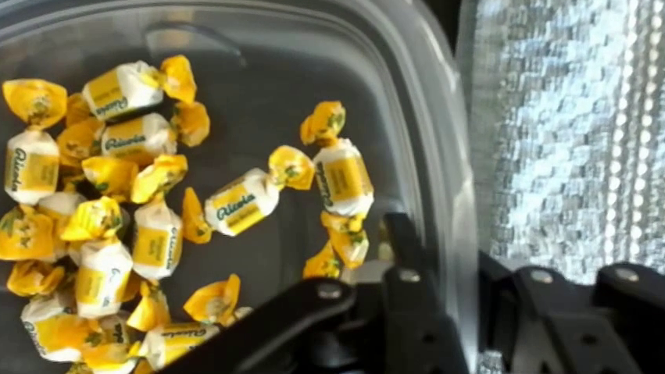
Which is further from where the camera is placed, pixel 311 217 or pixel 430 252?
pixel 311 217

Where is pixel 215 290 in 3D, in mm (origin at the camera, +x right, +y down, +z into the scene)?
(-39, 35, 190)

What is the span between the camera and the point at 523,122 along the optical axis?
201 millimetres

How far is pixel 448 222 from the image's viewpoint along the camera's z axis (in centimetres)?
15.6

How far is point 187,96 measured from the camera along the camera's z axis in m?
0.185

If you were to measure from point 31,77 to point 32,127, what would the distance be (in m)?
0.020

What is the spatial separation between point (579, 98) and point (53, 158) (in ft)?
0.584

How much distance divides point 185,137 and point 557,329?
133mm

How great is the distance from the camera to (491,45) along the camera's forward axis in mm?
199

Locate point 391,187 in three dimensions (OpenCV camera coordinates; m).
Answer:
(0.019, 0.000, 0.187)

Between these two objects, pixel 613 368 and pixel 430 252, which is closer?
pixel 613 368

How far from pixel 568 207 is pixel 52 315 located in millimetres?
178

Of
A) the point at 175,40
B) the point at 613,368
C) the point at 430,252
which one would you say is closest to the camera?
the point at 613,368

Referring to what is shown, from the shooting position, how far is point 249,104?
0.195m

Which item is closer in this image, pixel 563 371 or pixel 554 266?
pixel 563 371

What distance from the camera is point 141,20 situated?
0.185 metres

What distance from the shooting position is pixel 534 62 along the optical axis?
0.660 ft

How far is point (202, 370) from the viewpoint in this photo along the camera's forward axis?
0.095 meters

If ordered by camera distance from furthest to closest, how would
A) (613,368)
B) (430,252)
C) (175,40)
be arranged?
(175,40), (430,252), (613,368)

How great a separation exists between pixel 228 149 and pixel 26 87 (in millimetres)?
65

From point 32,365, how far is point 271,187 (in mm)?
107

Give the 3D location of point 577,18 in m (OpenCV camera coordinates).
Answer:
(0.084, -0.058, 0.202)

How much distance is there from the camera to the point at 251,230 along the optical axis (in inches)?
7.80
